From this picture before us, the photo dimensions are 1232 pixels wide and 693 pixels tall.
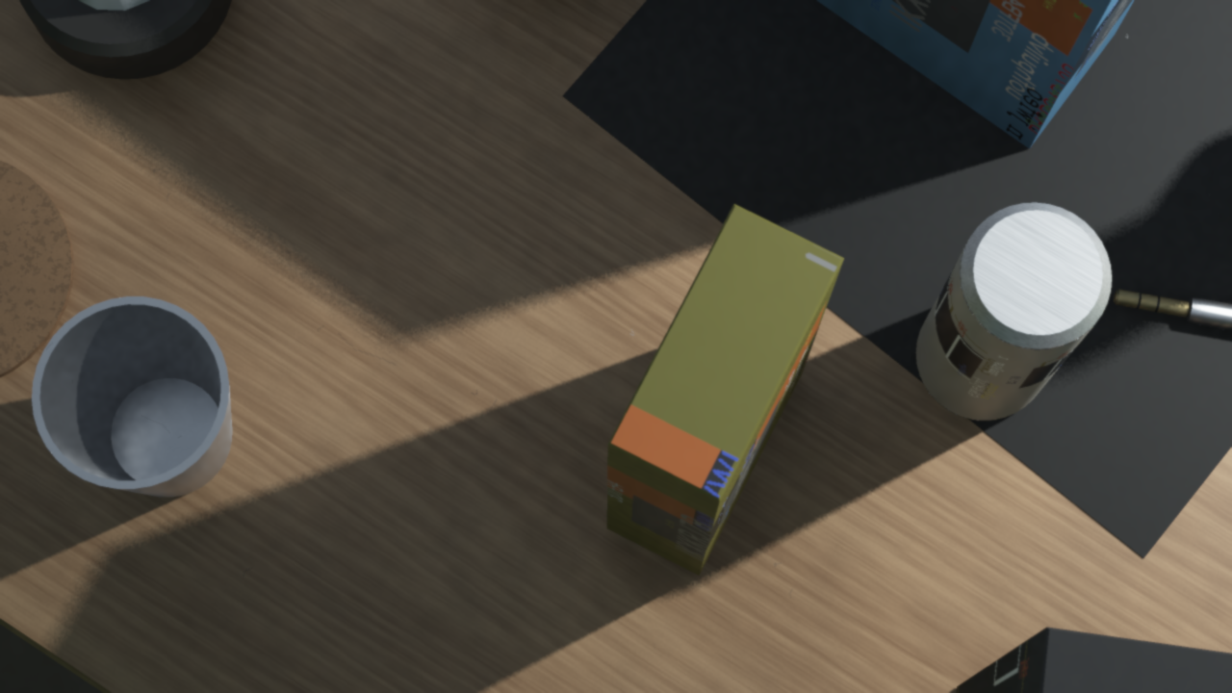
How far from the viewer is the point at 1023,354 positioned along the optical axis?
2.842ft

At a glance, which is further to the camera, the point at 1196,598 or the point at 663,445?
the point at 1196,598

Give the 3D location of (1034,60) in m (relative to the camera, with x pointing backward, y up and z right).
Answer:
(-0.930, 0.108, 0.158)

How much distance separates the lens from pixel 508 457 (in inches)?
38.57

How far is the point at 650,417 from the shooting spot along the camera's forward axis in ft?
2.631

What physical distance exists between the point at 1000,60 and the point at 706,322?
21.2cm

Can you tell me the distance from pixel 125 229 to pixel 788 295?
0.320 m

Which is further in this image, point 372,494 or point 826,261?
point 372,494

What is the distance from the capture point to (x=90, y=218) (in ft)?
3.285

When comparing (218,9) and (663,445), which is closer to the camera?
(663,445)

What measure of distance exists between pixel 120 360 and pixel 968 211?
344mm

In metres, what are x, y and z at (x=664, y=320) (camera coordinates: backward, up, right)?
(-0.993, 0.010, 0.020)

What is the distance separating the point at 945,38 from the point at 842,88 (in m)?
0.061

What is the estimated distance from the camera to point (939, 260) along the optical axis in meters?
0.998

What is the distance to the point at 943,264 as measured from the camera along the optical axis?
0.998 meters

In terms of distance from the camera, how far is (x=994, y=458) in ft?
3.217

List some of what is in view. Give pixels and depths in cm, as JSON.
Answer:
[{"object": "can", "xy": [1013, 310], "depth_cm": 85.5}, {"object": "plug", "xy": [1180, 308], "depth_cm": 98.6}]

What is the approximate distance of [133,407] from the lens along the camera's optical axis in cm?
97.9
